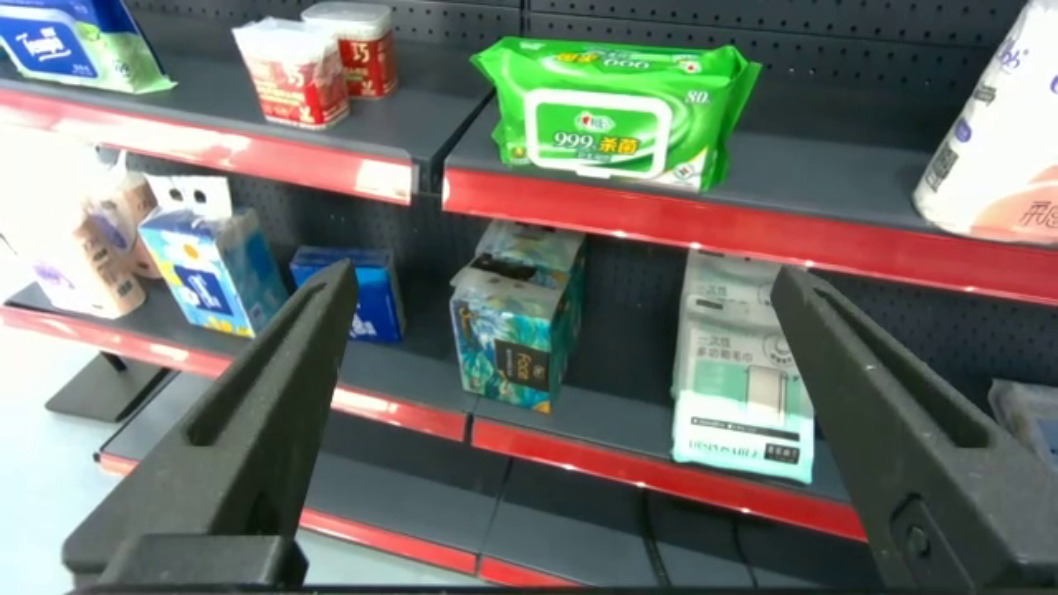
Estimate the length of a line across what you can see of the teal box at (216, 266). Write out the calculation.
Physical span: about 15.4 cm
Endpoints: (173, 291), (265, 239)
Span in the image = sqrt((265 - 173)^2 + (291 - 239)^2) = 106 px
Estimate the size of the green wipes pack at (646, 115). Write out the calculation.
Physical span: about 18.6 cm
Endpoints: (501, 109), (735, 119)
Span in the image = sqrt((735 - 501)^2 + (119 - 109)^2) = 234 px
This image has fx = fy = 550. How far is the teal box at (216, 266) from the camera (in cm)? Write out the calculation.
Distance = focal length * physical span / span in the image = 550 * 15.4 / 106 = 79.9 cm
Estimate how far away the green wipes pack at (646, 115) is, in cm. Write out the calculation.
Distance = focal length * physical span / span in the image = 550 * 18.6 / 234 = 43.7 cm
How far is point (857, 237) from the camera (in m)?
0.437
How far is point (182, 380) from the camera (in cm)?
124.7
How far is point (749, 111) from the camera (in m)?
0.587
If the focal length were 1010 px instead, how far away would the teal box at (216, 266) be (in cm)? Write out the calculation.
Distance = focal length * physical span / span in the image = 1010 * 15.4 / 106 = 146.7 cm
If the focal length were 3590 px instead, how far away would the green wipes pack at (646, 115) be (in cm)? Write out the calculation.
Distance = focal length * physical span / span in the image = 3590 * 18.6 / 234 = 285.4 cm
